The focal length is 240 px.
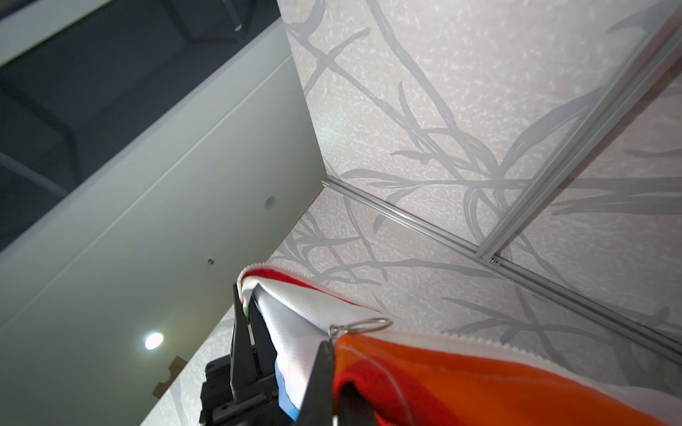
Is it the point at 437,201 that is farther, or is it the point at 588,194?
the point at 437,201

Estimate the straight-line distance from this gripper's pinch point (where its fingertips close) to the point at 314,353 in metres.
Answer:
0.050

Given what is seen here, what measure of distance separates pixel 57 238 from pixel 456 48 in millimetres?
1785

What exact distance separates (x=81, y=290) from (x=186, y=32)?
199.2cm

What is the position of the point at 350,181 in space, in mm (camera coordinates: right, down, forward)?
(61, -106, 831)

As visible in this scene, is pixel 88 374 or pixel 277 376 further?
pixel 88 374

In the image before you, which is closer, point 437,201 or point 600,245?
point 600,245

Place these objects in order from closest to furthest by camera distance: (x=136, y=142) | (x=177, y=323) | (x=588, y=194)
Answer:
1. (x=588, y=194)
2. (x=136, y=142)
3. (x=177, y=323)

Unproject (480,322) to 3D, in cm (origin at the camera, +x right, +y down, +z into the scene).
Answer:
(37.7, 25.5, 60.9)

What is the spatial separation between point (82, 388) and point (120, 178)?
137.1cm

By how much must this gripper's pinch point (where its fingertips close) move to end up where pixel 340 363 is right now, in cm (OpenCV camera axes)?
(0.4, -0.4, -1.4)

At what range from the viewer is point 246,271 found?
22.1 cm

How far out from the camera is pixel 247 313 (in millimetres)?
221

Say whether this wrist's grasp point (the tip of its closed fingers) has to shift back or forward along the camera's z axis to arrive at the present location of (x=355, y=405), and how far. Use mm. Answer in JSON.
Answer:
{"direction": "back", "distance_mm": 31}

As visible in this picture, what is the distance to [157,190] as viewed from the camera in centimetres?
146.9

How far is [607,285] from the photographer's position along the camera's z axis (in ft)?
1.646

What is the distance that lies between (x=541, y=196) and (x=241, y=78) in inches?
69.20

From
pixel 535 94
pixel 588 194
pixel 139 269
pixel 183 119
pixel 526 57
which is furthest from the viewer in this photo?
pixel 139 269

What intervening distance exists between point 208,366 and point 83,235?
1.567m

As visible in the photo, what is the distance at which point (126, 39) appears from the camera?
5.842 feet

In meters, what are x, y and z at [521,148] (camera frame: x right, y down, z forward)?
(0.322, -0.106, 0.408)

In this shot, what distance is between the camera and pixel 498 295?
62.9cm

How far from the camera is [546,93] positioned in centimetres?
33.6

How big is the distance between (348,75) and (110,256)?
1.682m

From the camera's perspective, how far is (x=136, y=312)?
1.668 meters

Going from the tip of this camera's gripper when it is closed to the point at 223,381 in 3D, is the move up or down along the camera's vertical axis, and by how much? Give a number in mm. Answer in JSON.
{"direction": "down", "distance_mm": 95}

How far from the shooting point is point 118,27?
1.728 meters
